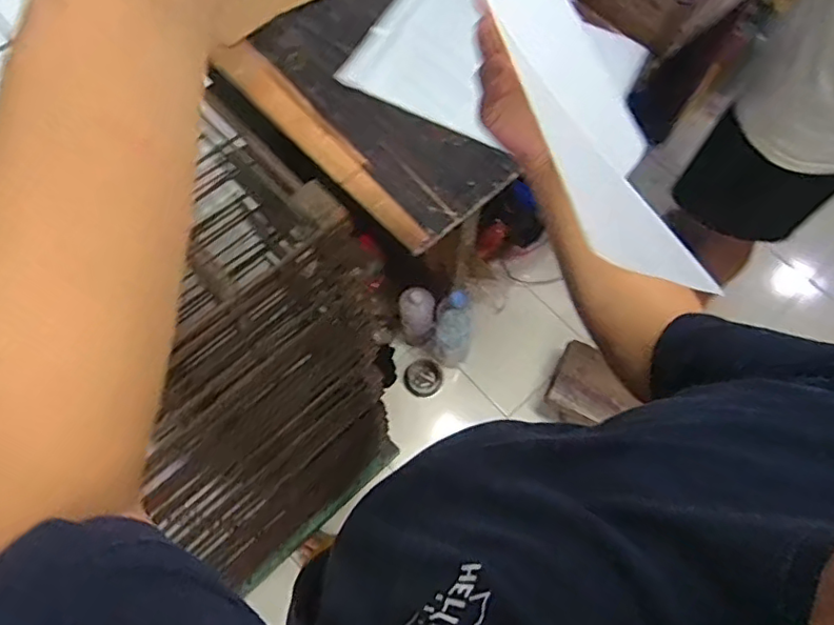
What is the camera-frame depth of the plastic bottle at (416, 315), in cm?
148.0
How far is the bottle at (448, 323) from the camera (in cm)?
142.4
